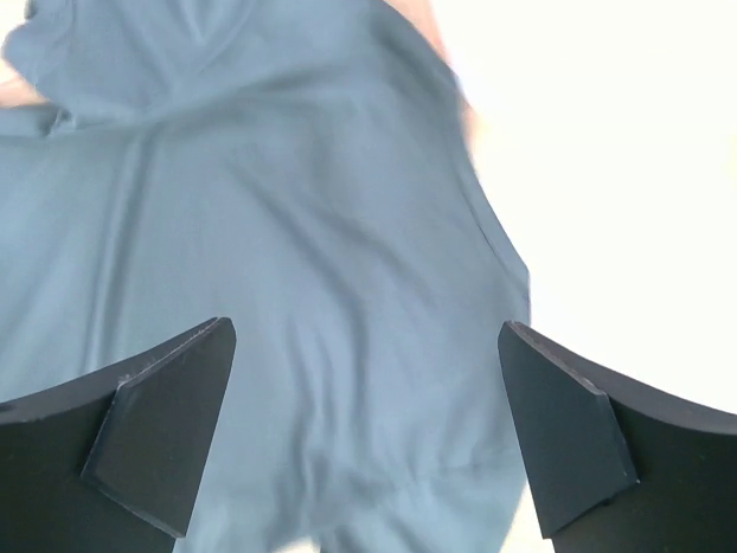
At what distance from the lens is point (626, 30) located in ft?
0.953

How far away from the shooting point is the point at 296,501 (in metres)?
0.353

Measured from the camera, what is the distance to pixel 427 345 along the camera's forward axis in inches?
13.01

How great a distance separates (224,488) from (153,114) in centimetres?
27.5

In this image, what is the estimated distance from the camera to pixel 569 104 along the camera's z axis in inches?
11.86

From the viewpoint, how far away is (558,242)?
0.317 metres

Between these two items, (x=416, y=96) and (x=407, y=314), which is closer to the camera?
(x=416, y=96)

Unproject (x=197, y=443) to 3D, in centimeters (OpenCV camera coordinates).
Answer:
(-4.4, 4.3, 12.0)

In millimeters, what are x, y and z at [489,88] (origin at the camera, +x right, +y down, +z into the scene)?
(79, -123, 301)

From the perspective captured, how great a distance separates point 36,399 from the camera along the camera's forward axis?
0.080m

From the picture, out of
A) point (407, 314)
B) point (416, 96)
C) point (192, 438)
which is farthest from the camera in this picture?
point (407, 314)

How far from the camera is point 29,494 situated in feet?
0.206

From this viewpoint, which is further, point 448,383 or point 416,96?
point 448,383

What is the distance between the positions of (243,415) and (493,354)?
0.188 m

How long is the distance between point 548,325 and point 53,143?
1.188ft

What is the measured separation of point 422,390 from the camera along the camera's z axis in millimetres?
336

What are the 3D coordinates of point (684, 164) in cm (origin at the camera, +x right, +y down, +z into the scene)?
(21.2, -7.6, 30.6)

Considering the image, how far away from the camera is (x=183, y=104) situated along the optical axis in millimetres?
306

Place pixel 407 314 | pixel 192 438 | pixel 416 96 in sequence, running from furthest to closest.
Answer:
pixel 407 314 > pixel 416 96 > pixel 192 438

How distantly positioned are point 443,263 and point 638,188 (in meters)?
0.140

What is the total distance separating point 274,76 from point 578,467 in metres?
0.289

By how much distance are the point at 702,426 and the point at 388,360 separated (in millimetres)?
274

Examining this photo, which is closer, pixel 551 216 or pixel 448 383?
pixel 551 216
